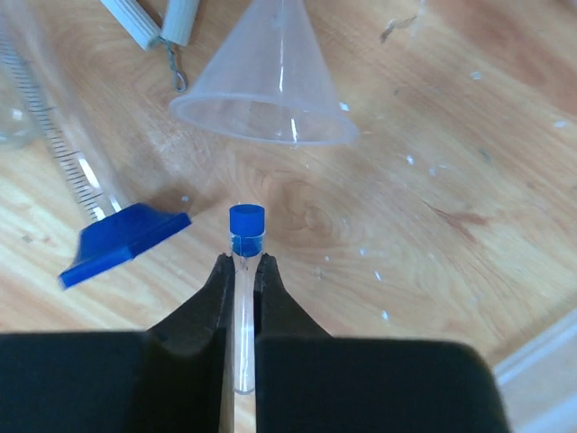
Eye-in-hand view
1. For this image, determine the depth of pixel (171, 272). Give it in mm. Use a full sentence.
Pixel (171, 272) sits 186 millimetres from the camera.
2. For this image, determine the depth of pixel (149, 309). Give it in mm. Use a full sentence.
Pixel (149, 309) sits 192 millimetres from the camera.
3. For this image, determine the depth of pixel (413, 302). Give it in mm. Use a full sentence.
Pixel (413, 302) sits 186 millimetres from the camera.
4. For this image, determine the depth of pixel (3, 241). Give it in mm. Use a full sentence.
Pixel (3, 241) sits 184 millimetres from the camera.
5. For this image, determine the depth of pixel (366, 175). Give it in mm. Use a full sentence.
Pixel (366, 175) sits 169 millimetres from the camera.
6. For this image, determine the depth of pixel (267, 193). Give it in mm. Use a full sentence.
Pixel (267, 193) sits 173 millimetres from the camera.
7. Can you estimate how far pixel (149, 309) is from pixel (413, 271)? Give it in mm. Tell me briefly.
Straight-line distance, pixel (413, 271) to pixel (149, 309): 130 millimetres.
